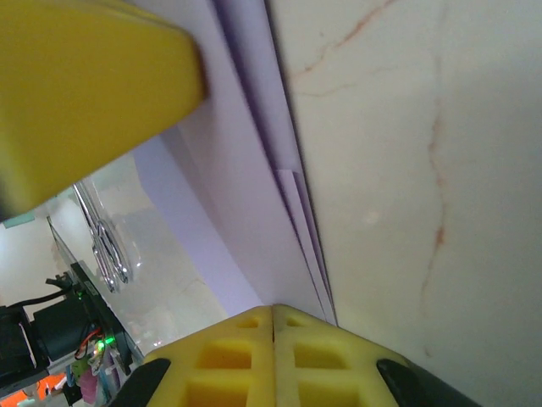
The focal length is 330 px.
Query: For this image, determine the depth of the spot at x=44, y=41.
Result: 5 cm
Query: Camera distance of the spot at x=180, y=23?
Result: 8 cm
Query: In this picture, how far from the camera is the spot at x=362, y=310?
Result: 7 cm
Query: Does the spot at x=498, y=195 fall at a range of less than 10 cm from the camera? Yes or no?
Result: yes
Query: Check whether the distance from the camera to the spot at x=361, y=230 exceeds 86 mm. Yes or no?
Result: no
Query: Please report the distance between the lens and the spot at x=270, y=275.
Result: 9 cm
